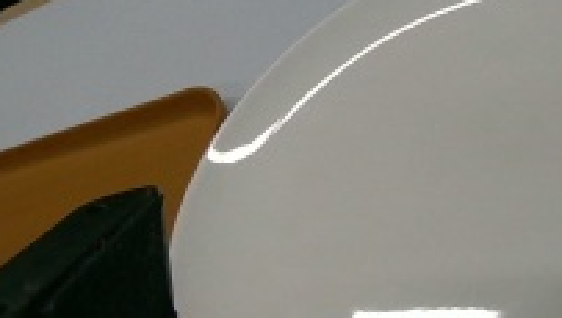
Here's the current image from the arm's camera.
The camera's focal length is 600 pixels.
plate pixel: (485, 203)
